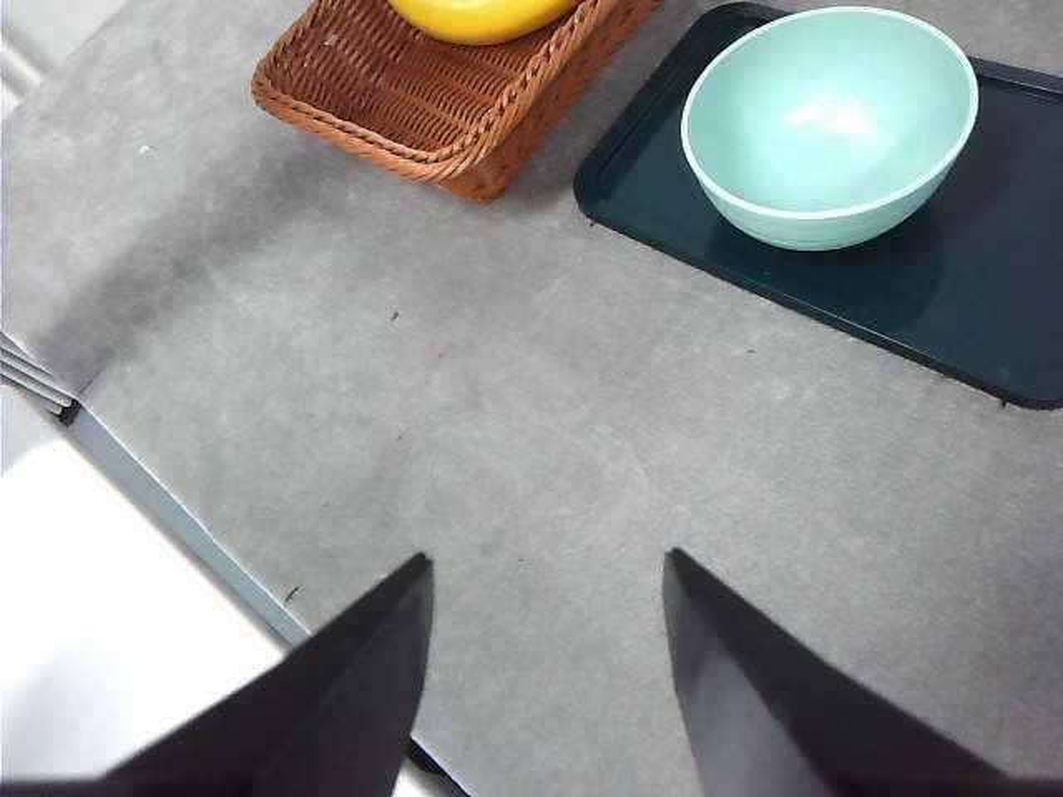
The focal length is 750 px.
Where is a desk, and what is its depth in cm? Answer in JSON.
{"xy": [499, 447], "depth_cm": 36.7}
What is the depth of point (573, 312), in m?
0.390
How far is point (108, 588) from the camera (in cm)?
40.2
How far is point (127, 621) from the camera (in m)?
0.389
